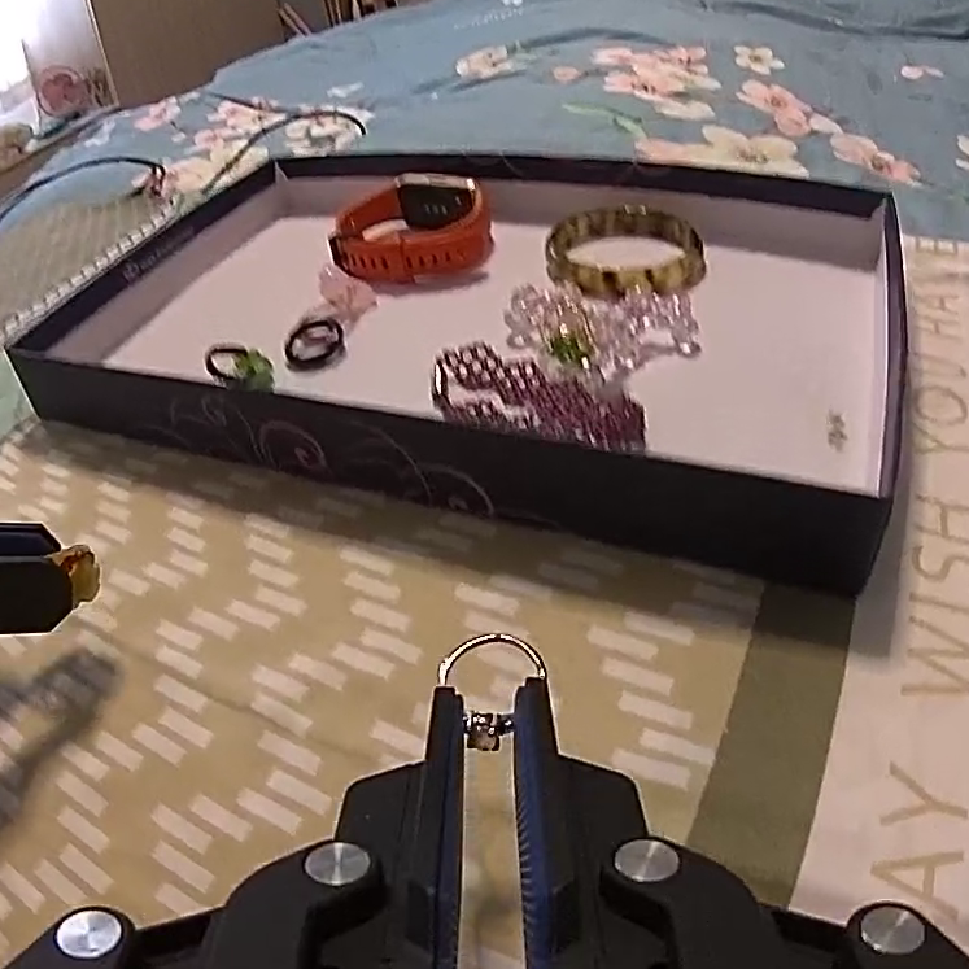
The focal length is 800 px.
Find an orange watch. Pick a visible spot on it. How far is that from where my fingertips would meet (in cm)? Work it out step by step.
Where the fingertips would meet: at (488, 735), depth ≈ 12.9 cm
Orange watch: at (380, 258), depth ≈ 30.1 cm
Ahead = object depth − fingertip depth = 30.1 − 12.9 = 17.2 cm
Right of the fingertips ≈ -4.1 cm
Down from the fingertips ≈ -13.8 cm
Distance = √(ahead² + right² + down²) = √(17.2² + (-4.1)² + (-13.8)²) = 22.4 cm
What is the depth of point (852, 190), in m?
0.274
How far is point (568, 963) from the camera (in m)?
0.070
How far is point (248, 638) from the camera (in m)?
0.190
